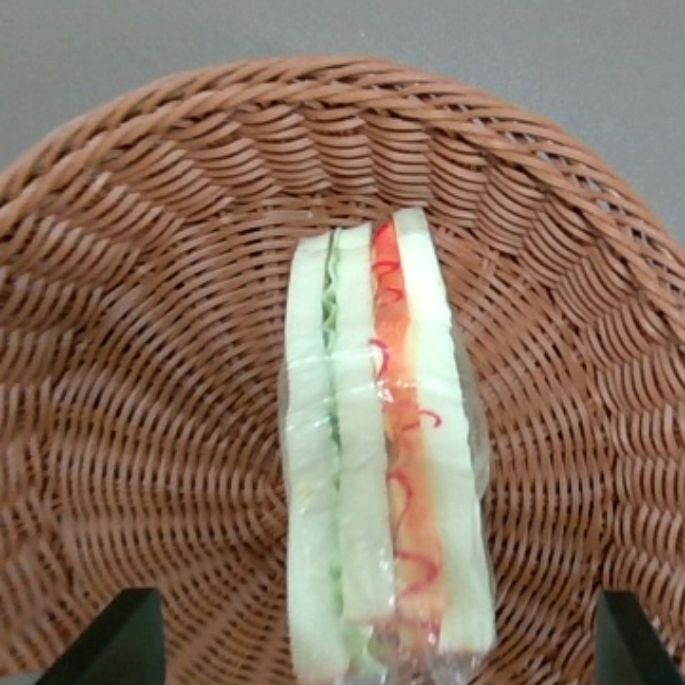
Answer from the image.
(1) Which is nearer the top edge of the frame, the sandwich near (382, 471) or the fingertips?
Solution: the sandwich near (382, 471)
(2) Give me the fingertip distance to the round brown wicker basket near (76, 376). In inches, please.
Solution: 6.9 in
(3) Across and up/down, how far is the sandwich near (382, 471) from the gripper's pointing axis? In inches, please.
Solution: 0.1 in left, then 0.9 in up
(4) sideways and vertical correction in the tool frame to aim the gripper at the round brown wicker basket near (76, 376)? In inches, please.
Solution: 4.9 in left, then 1.2 in up
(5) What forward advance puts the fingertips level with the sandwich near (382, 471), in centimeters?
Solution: 2.6 cm
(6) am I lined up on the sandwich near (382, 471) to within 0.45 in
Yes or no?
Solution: no
